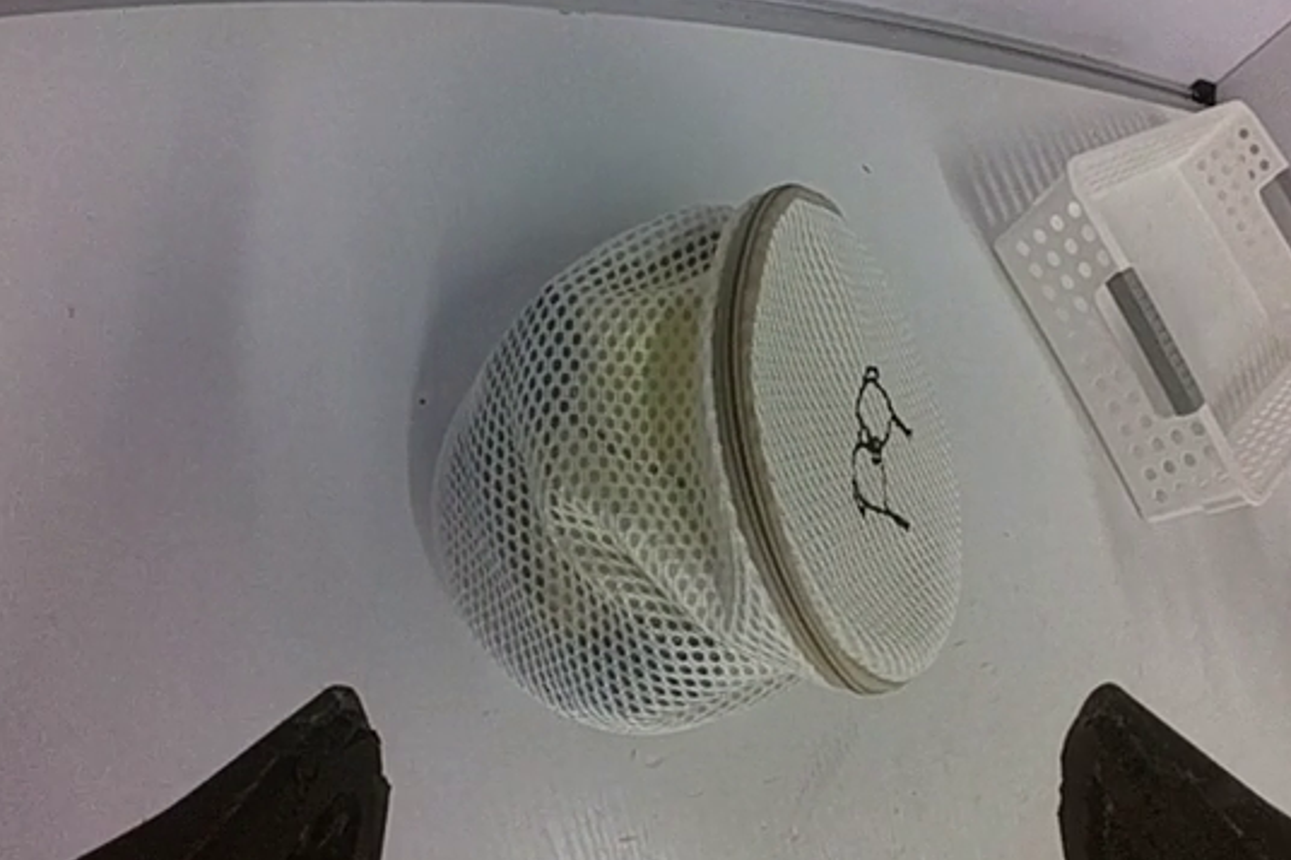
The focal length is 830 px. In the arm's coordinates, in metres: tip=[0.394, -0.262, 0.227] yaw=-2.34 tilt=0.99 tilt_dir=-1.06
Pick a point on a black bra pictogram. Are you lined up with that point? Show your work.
Black bra pictogram: at (877, 415)
Going straight down, the gripper lands at: (492, 723)
Error right in the picture ~ 0.104 m
Error up in the picture ~ 0.104 m
Picture right, in the arm's axes = (cos(yaw), sin(yaw)) = (cos(-2.34), sin(-2.34)) = (-0.696, -0.718)
Picture up, in the arm's axes = (-sin(yaw), cos(yaw)) = (0.718, -0.696)
Move = error right * picture right + error up * picture up = 0.104 * (-0.696, -0.718) + 0.104 * (0.718, -0.696) = (0.002, -0.147) m
Target = tip + move = (0.394, -0.262) + (0.002, -0.147) = (0.396, -0.409) m
Distance to move = sqrt(0.002**2 + (-0.147)**2) = 0.147 m
Lined up (within 0.02 m)? 0.147 >= 0.02, so no
